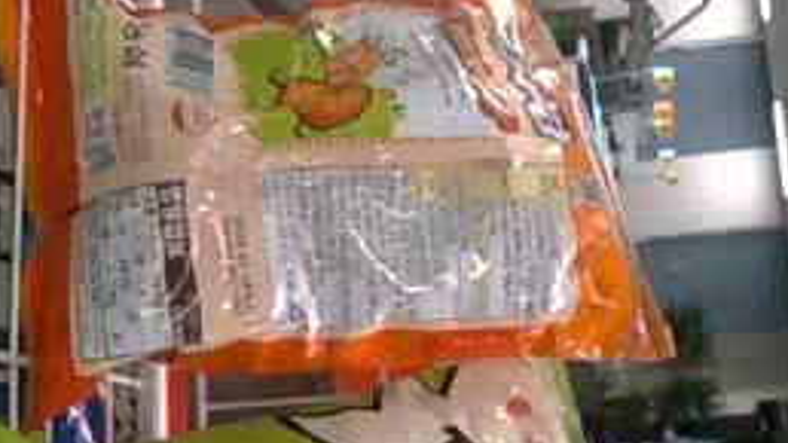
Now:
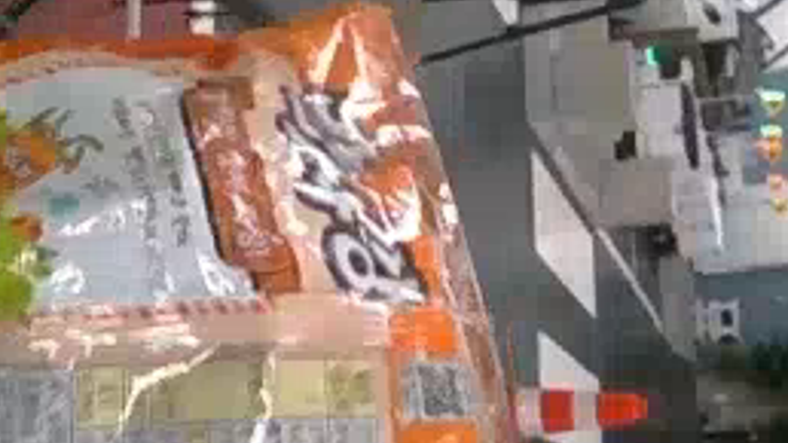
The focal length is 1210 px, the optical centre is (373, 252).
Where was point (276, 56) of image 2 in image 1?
[473, 6]
